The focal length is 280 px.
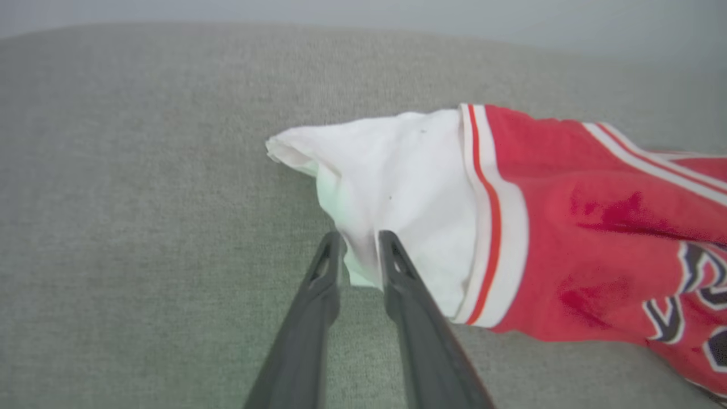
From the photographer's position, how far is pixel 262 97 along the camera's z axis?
0.193 metres

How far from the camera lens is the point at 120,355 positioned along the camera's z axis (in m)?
0.134

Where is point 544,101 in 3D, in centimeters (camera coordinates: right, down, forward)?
(15.6, -8.1, 23.3)

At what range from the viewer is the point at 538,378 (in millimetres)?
157

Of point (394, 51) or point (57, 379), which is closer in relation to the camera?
point (57, 379)

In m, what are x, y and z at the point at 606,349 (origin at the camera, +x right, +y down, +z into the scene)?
(0.155, 0.096, 0.168)

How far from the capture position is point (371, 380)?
0.476 feet

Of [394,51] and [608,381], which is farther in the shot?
[394,51]

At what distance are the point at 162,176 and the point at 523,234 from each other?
203 millimetres

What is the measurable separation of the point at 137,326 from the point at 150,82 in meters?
0.155

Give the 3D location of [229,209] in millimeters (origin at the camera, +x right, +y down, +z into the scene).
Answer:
(-77, 7, 164)

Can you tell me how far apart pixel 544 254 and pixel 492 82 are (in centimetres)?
16.0

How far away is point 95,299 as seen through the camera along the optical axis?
0.141 metres

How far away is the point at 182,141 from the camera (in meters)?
0.173

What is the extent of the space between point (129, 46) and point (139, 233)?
5.67 inches

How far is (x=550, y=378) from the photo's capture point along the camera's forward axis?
0.157 m

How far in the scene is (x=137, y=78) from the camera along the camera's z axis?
0.186 meters

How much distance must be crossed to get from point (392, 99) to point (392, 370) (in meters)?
0.177

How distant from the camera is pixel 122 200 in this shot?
157 millimetres

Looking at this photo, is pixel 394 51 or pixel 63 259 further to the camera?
pixel 394 51

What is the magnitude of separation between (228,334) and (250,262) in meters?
0.037
